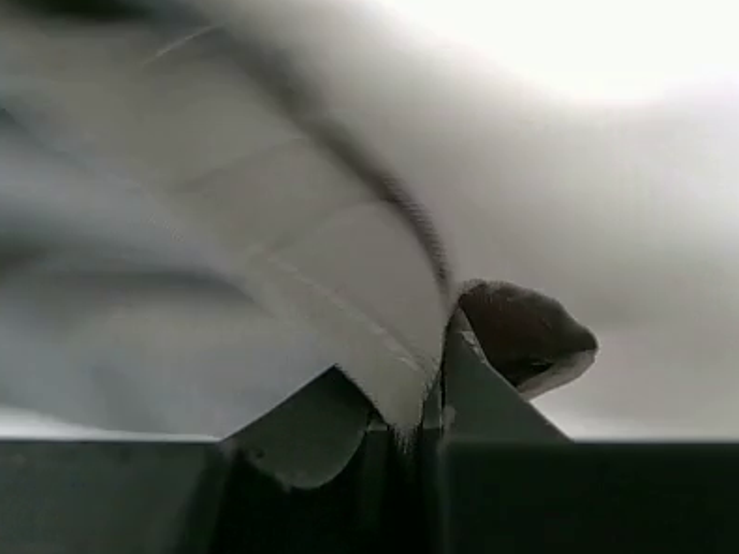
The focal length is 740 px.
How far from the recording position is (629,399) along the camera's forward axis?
290 mm

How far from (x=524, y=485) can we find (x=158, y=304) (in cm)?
24.3

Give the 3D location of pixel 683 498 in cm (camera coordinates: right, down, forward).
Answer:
(1.4, 1.0, 3.2)

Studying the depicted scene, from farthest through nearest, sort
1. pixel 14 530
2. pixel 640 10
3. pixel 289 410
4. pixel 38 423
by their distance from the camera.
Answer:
pixel 38 423, pixel 640 10, pixel 289 410, pixel 14 530

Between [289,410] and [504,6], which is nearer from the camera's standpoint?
[289,410]

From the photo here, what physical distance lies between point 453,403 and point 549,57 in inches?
8.04

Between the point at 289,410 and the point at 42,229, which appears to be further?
the point at 42,229

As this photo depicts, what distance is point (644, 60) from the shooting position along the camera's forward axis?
0.829 feet

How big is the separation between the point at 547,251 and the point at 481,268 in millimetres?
28

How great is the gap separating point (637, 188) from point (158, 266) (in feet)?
0.568

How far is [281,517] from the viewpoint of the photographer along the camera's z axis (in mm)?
46

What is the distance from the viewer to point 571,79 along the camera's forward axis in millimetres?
263

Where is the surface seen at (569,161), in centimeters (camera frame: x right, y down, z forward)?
(7.6, -4.4, 27.2)

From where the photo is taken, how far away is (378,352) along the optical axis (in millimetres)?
113

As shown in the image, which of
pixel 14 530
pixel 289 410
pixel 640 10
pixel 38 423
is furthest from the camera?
pixel 38 423

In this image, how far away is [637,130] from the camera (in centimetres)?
26.0

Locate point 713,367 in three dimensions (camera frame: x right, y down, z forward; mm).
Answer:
(134, 36, 274)

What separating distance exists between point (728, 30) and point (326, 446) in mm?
232

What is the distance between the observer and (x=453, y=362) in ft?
0.355

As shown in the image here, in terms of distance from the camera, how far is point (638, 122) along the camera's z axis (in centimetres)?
25.9

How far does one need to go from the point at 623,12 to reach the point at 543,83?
0.038 m

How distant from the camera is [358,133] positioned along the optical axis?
296 millimetres

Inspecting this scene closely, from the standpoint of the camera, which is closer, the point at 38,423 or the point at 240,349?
the point at 240,349
